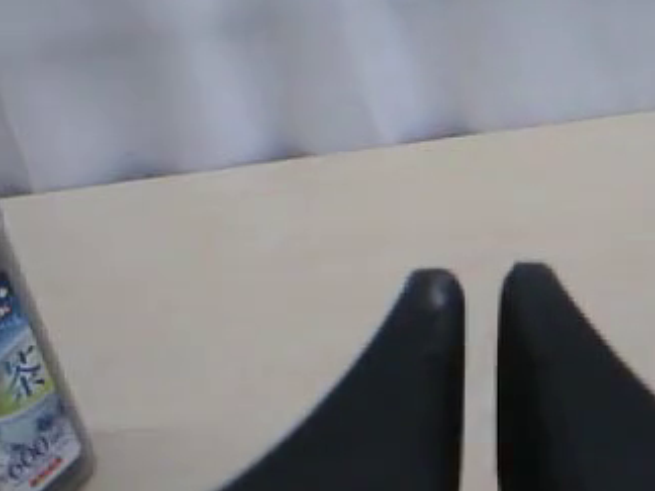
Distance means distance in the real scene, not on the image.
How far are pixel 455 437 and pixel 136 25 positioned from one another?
0.67 m

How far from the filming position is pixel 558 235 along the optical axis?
0.56 m

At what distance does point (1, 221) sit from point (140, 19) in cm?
31.4

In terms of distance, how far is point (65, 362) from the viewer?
580 mm

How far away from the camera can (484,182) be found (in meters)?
0.64

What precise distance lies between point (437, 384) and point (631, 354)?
0.40 metres

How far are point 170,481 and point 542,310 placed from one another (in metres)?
0.39

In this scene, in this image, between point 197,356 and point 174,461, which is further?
point 197,356

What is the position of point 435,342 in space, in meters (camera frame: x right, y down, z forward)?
(0.010, 0.009, 0.095)

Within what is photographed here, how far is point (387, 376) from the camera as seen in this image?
0.09m

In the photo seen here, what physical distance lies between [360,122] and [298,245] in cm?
13.4

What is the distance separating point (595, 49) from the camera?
65.3 cm

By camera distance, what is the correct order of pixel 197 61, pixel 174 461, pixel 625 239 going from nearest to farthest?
pixel 174 461
pixel 625 239
pixel 197 61

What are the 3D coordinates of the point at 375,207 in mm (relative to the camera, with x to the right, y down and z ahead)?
(30, -24, 648)

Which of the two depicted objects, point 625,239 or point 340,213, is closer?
point 625,239

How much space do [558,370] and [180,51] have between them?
2.157 feet

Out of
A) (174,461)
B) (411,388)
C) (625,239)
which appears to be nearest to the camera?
(411,388)

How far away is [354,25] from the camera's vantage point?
2.227 ft

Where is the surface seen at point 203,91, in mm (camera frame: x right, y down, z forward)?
(-90, -112, 733)

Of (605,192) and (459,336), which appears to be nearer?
(459,336)

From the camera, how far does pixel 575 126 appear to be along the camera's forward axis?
2.230ft

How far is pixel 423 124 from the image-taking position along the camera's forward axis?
0.71 m

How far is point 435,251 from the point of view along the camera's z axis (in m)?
0.58
